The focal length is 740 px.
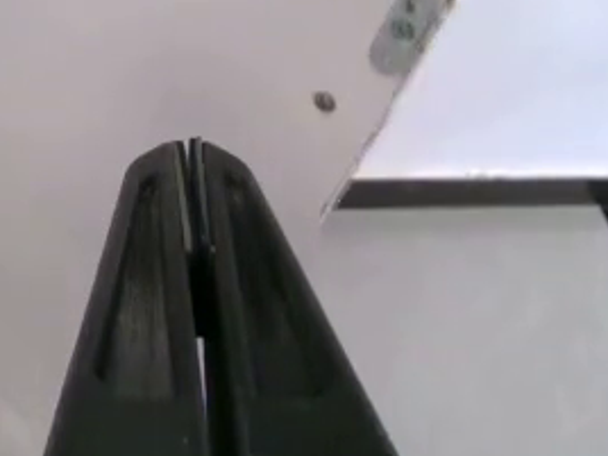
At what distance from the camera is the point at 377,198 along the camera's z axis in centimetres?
119.4

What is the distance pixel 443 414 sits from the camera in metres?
1.09

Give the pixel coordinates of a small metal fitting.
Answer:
[400, 28]

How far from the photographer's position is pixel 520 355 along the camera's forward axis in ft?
3.86

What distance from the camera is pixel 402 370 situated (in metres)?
1.10

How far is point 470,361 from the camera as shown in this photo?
1145 mm

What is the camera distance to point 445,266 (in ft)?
3.96
